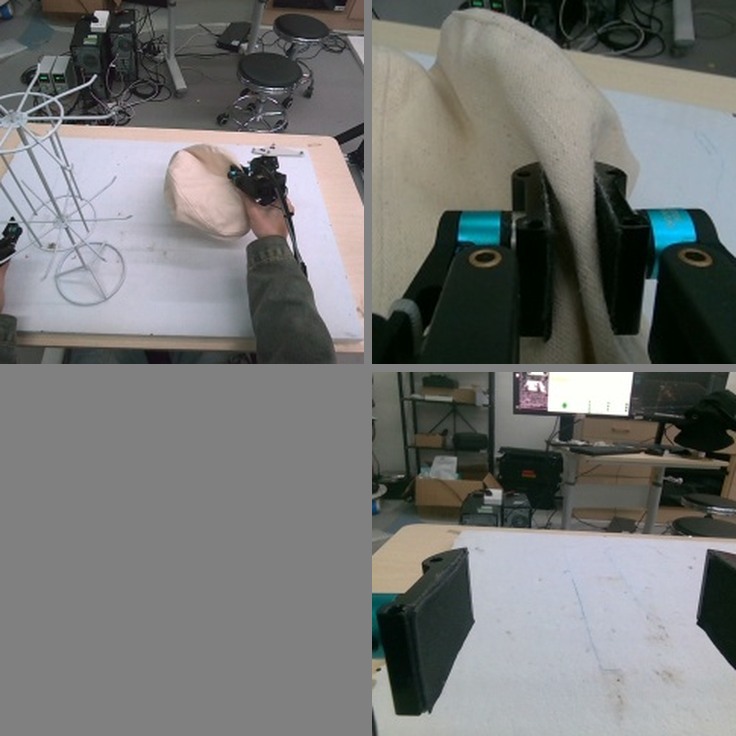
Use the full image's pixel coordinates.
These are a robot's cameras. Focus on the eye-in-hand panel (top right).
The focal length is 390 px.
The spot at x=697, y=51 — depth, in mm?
1555 mm
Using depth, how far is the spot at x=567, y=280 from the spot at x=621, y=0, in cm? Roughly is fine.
176 cm
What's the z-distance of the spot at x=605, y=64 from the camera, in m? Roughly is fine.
0.38 m
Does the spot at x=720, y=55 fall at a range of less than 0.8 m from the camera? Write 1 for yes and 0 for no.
0
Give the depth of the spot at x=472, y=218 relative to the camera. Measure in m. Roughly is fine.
0.09 m
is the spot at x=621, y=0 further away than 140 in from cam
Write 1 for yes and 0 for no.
0
